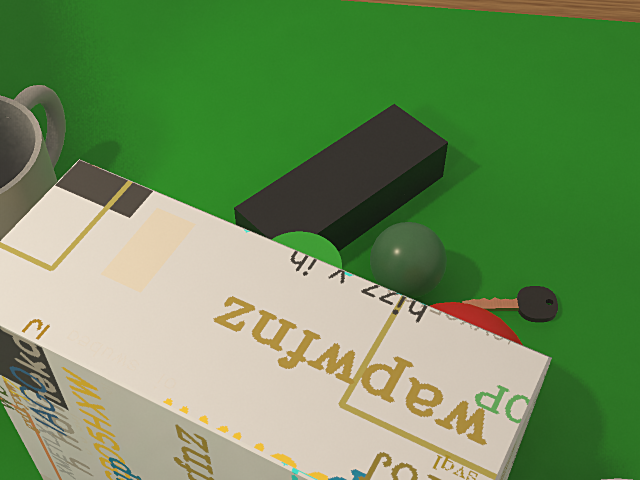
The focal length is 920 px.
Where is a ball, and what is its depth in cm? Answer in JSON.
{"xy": [408, 259], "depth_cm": 46.1}
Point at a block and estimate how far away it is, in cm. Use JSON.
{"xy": [350, 182], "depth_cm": 50.4}
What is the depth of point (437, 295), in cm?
49.1
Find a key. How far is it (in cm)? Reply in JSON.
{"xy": [524, 304], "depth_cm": 48.3}
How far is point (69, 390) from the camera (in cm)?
26.1
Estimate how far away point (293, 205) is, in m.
0.49
